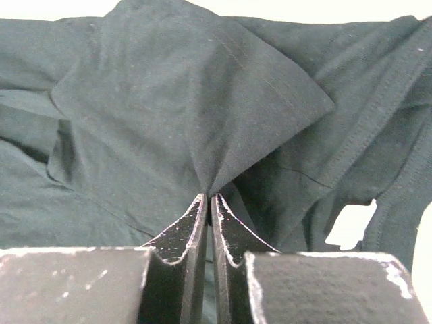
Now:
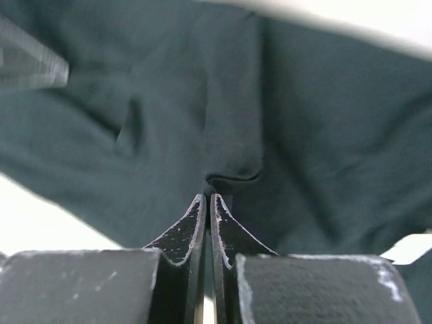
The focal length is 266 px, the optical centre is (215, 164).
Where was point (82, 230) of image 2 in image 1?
hidden
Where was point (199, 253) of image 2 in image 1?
on the gripper
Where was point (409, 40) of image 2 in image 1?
[291, 17]
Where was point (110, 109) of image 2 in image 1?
[45, 142]
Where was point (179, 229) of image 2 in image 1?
on the gripper
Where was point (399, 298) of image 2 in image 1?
on the gripper
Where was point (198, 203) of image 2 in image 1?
on the gripper
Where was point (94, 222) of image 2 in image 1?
hidden
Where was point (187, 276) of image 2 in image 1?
on the gripper
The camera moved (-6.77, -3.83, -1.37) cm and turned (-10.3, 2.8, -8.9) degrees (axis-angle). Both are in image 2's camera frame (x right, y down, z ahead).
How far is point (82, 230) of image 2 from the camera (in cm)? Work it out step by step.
In image 1: hidden, so can't triangulate
Estimated depth ~ 29.5 cm
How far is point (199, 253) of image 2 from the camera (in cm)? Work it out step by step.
In image 1: it moves with the camera, so can't triangulate
Estimated depth ~ 7.4 cm
